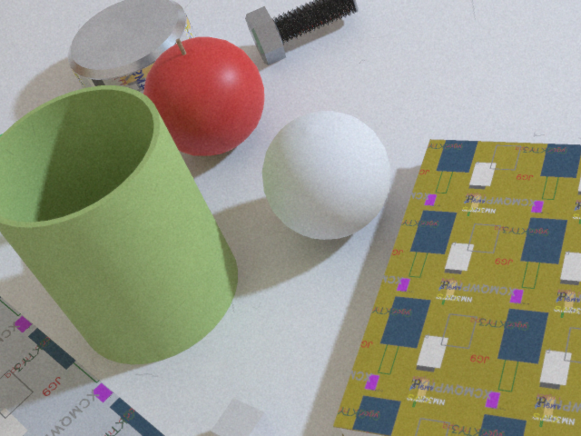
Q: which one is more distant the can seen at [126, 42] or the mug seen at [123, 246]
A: can
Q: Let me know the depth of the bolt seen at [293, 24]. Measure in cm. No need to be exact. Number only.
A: 61
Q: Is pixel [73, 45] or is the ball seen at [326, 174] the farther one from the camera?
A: pixel [73, 45]
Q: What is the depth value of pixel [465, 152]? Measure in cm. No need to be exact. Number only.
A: 50
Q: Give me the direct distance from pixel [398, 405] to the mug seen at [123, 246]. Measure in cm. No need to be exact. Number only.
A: 14
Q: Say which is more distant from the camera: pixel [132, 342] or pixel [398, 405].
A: pixel [132, 342]
